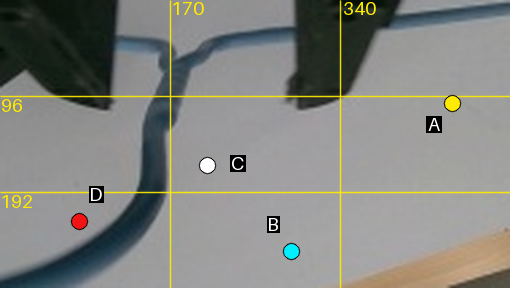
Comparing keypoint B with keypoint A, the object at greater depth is keypoint B.
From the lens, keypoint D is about 41.3 cm away.
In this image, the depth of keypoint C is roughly 35.5 cm.
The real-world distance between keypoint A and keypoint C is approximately 14.5 cm.
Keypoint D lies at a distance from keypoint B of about 15.3 cm.
